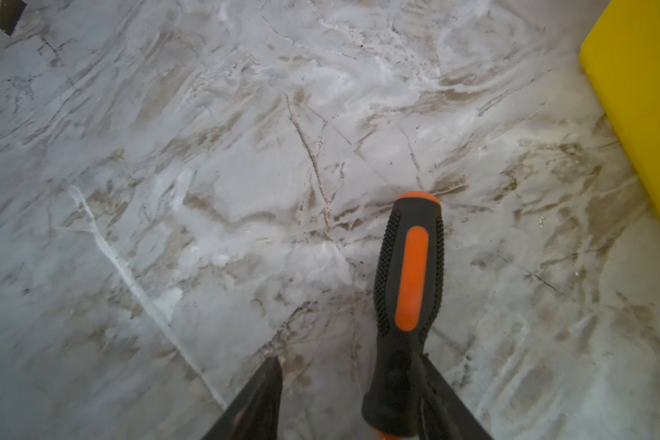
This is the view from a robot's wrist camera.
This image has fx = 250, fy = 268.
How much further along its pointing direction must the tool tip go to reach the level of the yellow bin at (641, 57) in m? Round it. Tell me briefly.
About 0.07 m, forward only.

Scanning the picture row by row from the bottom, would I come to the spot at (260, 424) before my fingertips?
Yes.

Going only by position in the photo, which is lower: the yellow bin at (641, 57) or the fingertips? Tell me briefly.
The fingertips are lower in the photo.

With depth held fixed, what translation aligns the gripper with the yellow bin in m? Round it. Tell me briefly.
Shift 0.14 m to the right and 0.10 m up.

